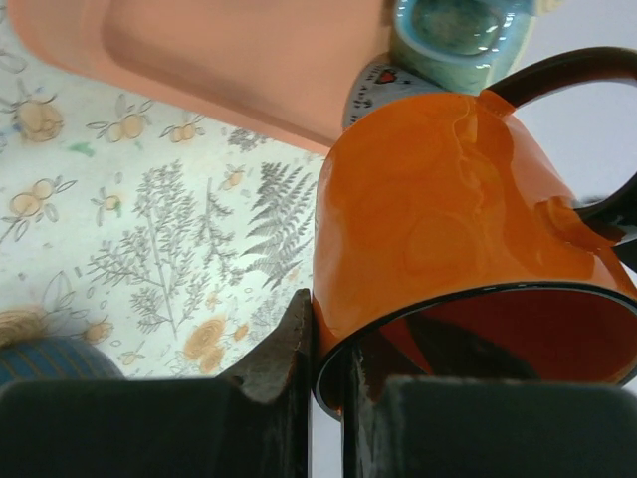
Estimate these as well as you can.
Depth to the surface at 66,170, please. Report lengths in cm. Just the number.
20.4
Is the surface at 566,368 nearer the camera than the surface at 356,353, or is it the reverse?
surface at 356,353
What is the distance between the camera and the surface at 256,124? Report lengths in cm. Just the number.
23.9
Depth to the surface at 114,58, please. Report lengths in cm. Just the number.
16.1
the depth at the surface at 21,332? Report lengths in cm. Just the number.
22.7
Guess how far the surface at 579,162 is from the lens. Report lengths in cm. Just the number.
56.6
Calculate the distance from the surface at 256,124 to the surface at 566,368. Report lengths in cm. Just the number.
18.7
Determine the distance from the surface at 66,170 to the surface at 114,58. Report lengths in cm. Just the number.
7.0
